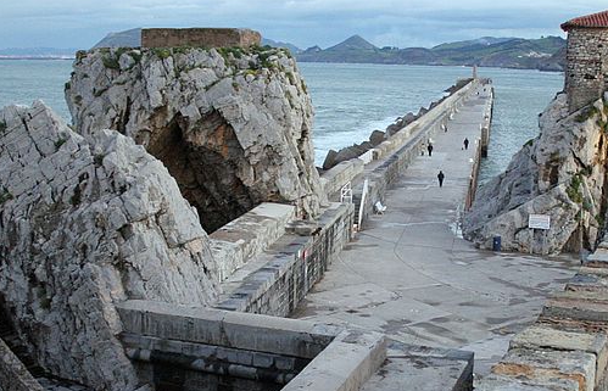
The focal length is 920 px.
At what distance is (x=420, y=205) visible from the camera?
2300cm

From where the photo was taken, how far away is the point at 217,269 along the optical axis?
10.4 m

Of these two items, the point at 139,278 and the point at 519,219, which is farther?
the point at 519,219

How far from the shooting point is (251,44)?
16.1 meters

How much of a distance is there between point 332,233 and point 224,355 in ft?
27.6

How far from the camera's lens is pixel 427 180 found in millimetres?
27354

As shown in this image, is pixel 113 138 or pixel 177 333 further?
pixel 113 138

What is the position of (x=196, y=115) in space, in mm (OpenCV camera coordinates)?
(-1688, -1262, 14729)

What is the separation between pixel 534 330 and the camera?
4333mm

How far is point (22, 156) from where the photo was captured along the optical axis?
978 cm

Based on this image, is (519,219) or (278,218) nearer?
(278,218)

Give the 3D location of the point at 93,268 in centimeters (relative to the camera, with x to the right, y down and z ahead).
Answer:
(-196, 69, 864)

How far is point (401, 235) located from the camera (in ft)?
62.9

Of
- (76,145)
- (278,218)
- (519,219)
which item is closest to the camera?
(76,145)

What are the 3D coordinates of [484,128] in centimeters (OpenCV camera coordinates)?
(971, -360, 4939)

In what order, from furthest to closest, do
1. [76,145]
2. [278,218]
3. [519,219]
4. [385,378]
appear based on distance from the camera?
[519,219] → [278,218] → [76,145] → [385,378]

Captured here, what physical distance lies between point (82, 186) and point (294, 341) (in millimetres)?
3223

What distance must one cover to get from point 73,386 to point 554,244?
39.8 ft

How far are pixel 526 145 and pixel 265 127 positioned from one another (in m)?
11.9

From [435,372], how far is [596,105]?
58.2ft

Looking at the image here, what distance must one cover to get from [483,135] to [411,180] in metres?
21.3

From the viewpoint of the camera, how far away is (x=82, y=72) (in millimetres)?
15427

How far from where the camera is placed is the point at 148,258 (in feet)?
29.3
